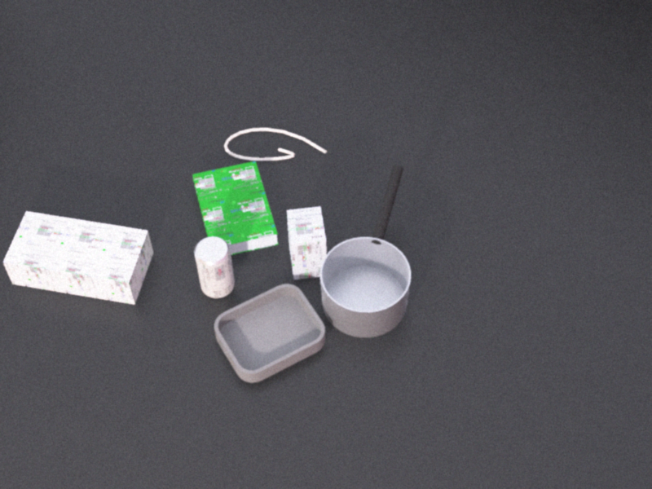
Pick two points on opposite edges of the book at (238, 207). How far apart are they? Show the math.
Real size ~ 13.2 cm
Endpoints: (203, 217), (266, 201)
Size in pixels = sqrt((266 - 203)**2 + (217 - 201)**2) = 65 px
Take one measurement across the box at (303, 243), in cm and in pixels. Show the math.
Real size ~ 6.8 cm
Endpoints: (290, 245), (325, 241)
Size in pixels = sqrt((325 - 290)**2 + (245 - 241)**2) = 35 px
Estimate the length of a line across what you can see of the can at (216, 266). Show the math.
Real size ~ 6.4 cm
Endpoints: (198, 269), (232, 264)
Size in pixels = sqrt((232 - 198)**2 + (269 - 264)**2) = 34 px
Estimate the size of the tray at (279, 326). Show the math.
Real size ~ 18.8 cm
Endpoints: (226, 354), (314, 309)
Size in pixels = sqrt((314 - 226)**2 + (354 - 309)**2) = 99 px
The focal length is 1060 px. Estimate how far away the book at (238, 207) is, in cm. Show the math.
Distance from the camera = focal length * real size / size in pixels = 1060 * 13.2 / 65 = 215.3 cm
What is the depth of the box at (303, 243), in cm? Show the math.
Distance from the camera = focal length * real size / size in pixels = 1060 * 6.8 / 35 = 205.9 cm
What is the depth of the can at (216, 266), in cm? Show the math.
Distance from the camera = focal length * real size / size in pixels = 1060 * 6.4 / 34 = 199.5 cm
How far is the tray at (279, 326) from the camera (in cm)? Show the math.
Distance from the camera = focal length * real size / size in pixels = 1060 * 18.8 / 99 = 201.3 cm
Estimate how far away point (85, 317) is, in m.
2.056
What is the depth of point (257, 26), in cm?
252.0
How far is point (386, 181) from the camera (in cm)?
224.3
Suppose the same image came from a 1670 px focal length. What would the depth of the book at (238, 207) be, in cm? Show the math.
Distance from the camera = focal length * real size / size in pixels = 1670 * 13.2 / 65 = 339.1 cm
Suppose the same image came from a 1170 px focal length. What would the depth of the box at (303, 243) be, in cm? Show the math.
Distance from the camera = focal length * real size / size in pixels = 1170 * 6.8 / 35 = 227.3 cm
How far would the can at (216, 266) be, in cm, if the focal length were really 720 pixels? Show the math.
Distance from the camera = focal length * real size / size in pixels = 720 * 6.4 / 34 = 135.5 cm
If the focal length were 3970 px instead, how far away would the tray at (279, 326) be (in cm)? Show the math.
Distance from the camera = focal length * real size / size in pixels = 3970 * 18.8 / 99 = 753.9 cm
